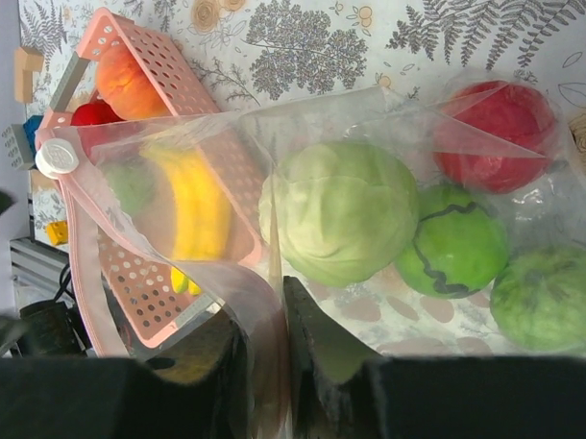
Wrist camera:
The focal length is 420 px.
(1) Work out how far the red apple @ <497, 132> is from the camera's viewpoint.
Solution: 25.8 centimetres, roughly.
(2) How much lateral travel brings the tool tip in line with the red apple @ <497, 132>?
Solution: 14.0 centimetres right, roughly.
